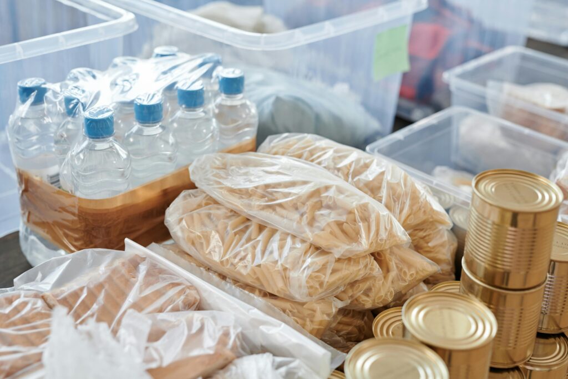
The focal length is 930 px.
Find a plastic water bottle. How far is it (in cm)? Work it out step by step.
Pixel: (33, 132)
Endpoints: (26, 79), (43, 180)
Size in pixels = √((43 − 26)² + (180 − 79)²) = 102 px
True size ≈ 11.6 cm
Distance from the camera = focal length × true size ÷ size in pixels = 930 × 11.6 ÷ 102 = 105.8 cm
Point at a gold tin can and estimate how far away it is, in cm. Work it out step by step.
Pixel: (511, 228)
Endpoints: (504, 287), (518, 170)
Size in pixels = √((518 − 504)² + (287 − 170)²) = 118 px
True size ≈ 10.4 cm
Distance from the camera = focal length × true size ÷ size in pixels = 930 × 10.4 ÷ 118 = 82.0 cm
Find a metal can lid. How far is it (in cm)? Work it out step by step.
Pixel: (449, 321)
Endpoints: (402, 312), (496, 329)
Size in pixels = √((496 − 402)² + (329 − 312)²) = 96 px
True size ≈ 8.3 cm
Distance from the camera = focal length × true size ÷ size in pixels = 930 × 8.3 ÷ 96 = 80.4 cm
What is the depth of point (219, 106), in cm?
111.0
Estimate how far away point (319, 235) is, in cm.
90.6
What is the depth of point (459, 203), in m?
1.12
